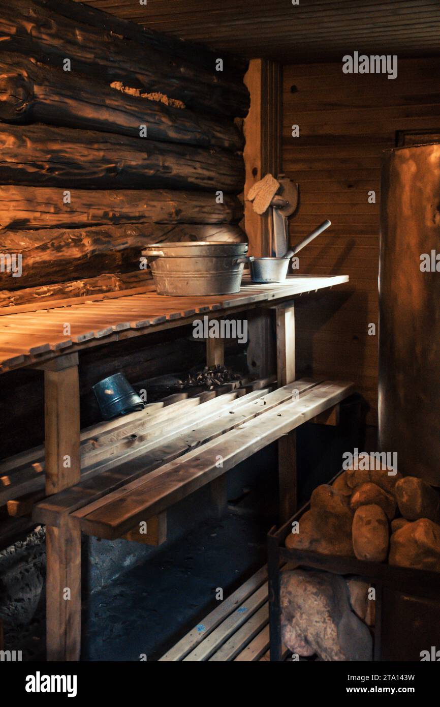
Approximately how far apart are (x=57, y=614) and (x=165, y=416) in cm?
156

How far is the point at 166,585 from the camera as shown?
491 centimetres

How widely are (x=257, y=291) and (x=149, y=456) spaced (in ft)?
4.19

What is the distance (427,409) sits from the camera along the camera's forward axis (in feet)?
11.5

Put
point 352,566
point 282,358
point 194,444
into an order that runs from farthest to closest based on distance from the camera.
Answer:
point 282,358, point 194,444, point 352,566

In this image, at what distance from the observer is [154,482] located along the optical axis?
3.64 metres

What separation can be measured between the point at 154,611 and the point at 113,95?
3.15m

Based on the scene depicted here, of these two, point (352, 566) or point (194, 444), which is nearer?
point (352, 566)

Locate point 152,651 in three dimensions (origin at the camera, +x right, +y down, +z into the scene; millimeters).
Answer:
(-378, 1672, 4160)

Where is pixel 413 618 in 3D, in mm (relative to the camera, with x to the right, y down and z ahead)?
(821, 1123, 3141)

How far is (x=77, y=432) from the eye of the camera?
11.5 feet

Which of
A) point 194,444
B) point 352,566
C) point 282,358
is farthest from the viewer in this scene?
point 282,358

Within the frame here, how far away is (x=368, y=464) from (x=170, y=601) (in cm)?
176

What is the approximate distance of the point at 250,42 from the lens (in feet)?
17.4

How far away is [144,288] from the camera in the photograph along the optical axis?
4797mm

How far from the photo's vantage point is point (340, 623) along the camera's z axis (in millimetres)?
3387

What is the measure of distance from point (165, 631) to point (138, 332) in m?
1.94

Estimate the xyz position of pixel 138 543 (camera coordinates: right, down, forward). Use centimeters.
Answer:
(-57, 133, 518)

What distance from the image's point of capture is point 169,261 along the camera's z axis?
4.30 m

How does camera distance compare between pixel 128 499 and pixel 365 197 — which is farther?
pixel 365 197

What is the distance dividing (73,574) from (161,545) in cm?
206

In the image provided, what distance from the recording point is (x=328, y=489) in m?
3.57

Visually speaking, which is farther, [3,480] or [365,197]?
[365,197]
